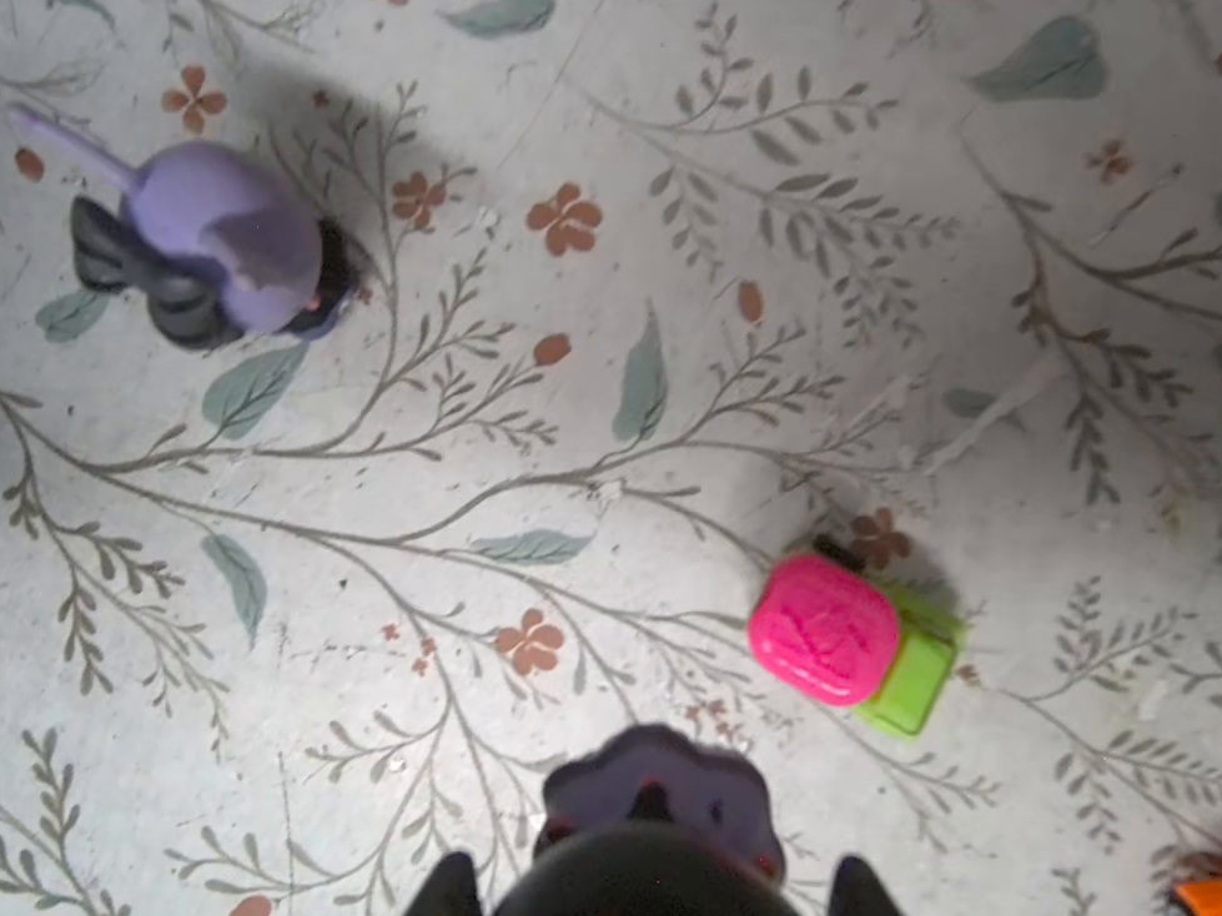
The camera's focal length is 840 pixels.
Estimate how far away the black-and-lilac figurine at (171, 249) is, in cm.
15.2
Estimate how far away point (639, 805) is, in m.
0.097
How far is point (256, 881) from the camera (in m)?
0.205
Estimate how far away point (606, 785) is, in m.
0.102
